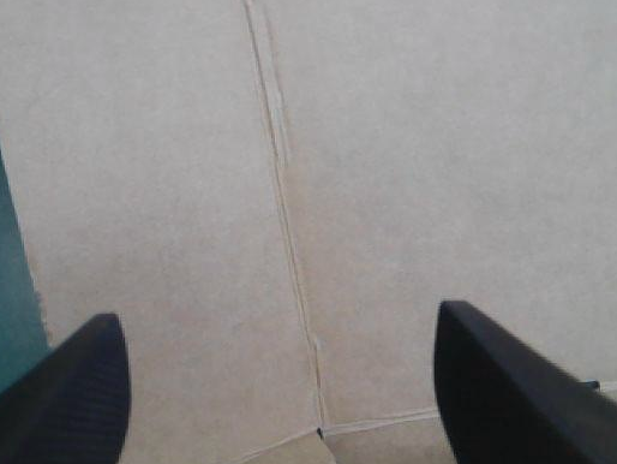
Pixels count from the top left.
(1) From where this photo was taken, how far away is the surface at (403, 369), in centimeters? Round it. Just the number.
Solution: 26
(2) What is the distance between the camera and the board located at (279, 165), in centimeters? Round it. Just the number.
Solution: 25
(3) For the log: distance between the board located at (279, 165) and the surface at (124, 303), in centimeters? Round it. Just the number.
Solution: 9
